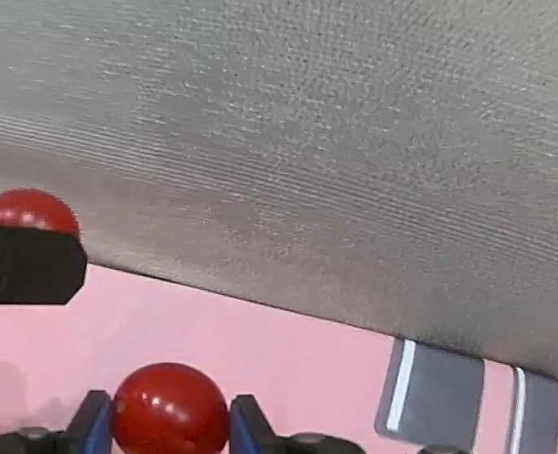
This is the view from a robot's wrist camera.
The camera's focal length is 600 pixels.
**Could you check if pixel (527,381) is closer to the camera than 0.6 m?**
Yes

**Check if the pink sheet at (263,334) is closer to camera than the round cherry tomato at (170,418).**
No

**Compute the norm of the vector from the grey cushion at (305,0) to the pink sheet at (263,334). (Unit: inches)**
5.6 in

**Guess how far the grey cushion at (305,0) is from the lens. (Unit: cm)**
21.4 cm

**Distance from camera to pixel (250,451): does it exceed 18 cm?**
No

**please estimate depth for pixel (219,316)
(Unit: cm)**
28.1 cm

